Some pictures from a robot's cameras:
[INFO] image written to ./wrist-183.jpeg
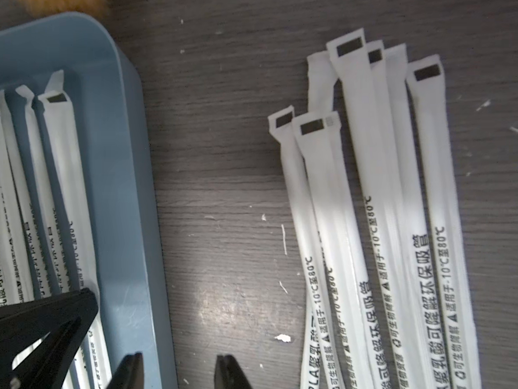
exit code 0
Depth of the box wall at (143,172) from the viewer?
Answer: 15.0 cm
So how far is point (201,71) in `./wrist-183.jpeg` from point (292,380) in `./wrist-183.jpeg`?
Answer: 17.6 cm
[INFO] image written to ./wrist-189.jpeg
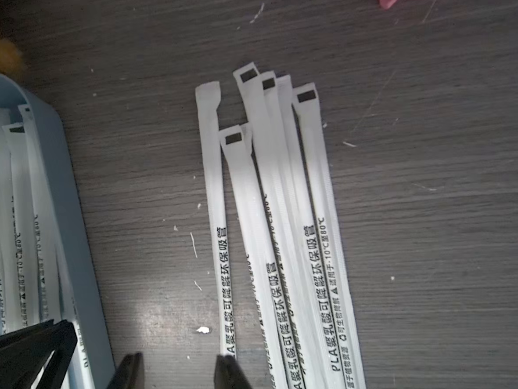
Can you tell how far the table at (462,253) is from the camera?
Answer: 20.2 cm
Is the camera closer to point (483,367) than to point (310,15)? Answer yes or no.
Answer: no
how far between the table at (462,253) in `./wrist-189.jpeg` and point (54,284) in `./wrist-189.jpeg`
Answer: 25.7 cm
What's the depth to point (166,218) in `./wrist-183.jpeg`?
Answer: 17.3 cm
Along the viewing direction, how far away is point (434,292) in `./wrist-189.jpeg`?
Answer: 20.4 cm
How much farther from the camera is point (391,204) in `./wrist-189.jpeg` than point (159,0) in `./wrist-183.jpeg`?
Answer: 4.1 cm
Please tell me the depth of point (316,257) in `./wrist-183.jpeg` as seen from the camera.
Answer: 16.4 cm
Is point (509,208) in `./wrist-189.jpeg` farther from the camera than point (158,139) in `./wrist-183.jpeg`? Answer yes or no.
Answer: yes
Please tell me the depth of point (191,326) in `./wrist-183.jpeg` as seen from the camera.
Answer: 18.3 cm
